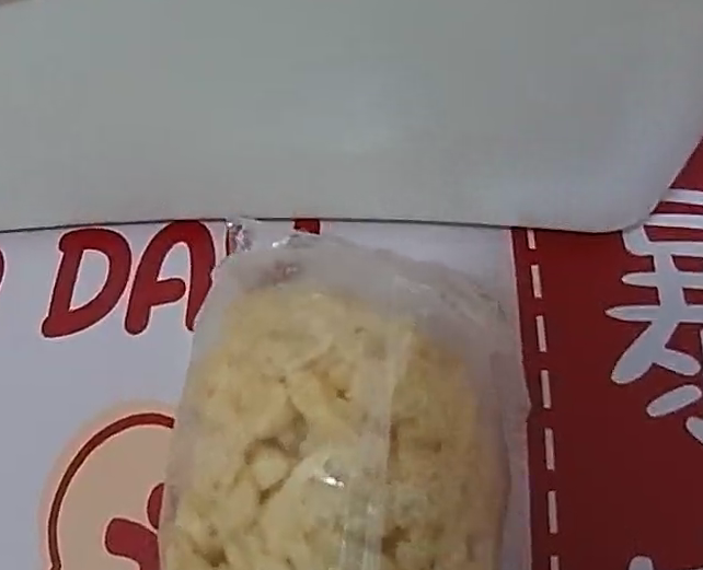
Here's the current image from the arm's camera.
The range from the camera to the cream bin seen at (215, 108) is 5 inches.
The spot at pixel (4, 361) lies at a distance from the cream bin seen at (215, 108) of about 3 inches.
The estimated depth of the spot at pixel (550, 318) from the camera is 6 inches.
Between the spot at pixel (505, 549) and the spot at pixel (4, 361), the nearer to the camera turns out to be the spot at pixel (505, 549).
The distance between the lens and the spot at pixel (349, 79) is 4 inches.
